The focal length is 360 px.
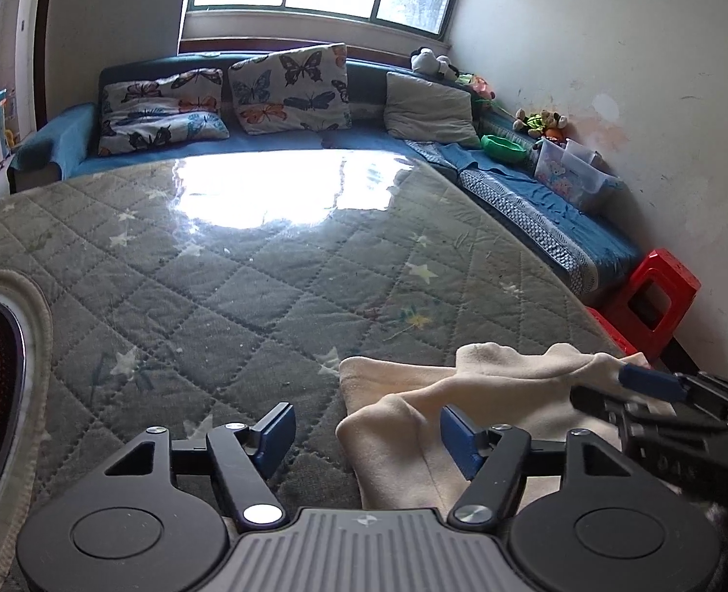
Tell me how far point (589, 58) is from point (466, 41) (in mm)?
1147

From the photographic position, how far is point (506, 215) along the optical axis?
1.382m

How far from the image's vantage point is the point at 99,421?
144 millimetres

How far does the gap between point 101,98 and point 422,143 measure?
1659 millimetres

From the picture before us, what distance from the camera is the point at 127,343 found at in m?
0.186

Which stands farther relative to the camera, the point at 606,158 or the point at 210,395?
the point at 606,158

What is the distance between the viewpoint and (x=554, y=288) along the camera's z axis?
1.085 ft

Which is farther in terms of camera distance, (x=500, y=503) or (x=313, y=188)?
(x=313, y=188)

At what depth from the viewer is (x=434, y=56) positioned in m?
1.849

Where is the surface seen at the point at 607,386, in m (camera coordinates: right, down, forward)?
(0.176, 0.062, 0.211)

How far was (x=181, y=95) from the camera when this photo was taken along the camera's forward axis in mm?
1306

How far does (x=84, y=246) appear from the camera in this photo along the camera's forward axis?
9.55 inches

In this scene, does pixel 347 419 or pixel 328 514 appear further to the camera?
pixel 347 419

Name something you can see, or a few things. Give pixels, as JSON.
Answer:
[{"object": "clear box", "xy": [572, 174]}, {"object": "cream garment", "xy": [469, 409]}]

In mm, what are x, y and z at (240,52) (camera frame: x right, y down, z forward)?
(-655, -1317, 1520)

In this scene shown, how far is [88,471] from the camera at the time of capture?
0.400 feet

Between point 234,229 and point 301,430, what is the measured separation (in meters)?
0.193

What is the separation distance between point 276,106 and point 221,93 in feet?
0.958
